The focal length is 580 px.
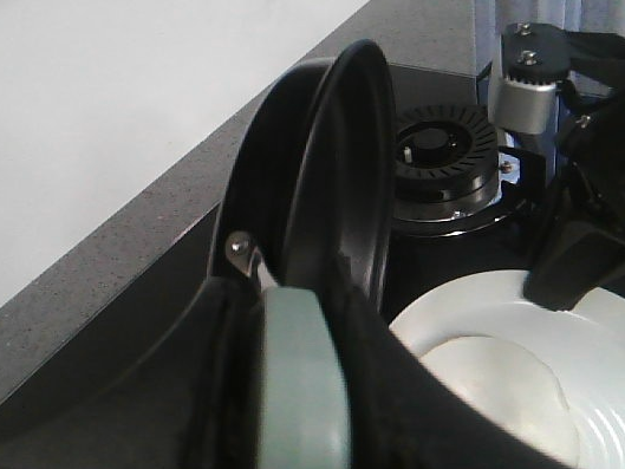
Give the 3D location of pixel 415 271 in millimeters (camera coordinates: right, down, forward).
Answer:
(81, 28, 464)

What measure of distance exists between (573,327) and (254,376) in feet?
0.976

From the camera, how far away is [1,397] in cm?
46.1

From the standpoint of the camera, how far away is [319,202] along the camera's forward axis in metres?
0.264

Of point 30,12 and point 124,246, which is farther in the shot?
point 124,246

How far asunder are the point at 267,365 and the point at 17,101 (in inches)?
18.18

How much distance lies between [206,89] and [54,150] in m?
0.180

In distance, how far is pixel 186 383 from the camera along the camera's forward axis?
7.9cm

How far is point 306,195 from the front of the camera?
0.823 feet

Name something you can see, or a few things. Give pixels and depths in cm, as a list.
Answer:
- pan [334,170]: 27.0 cm

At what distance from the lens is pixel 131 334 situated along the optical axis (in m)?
0.484

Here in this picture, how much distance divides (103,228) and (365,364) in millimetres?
542

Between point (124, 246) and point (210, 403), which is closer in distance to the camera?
point (210, 403)

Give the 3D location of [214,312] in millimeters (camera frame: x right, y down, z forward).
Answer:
(-17, 14, 102)

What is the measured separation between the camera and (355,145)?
0.274 metres

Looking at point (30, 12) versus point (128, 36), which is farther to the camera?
point (128, 36)

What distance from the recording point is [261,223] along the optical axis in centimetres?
15.0

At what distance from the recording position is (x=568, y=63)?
256 mm
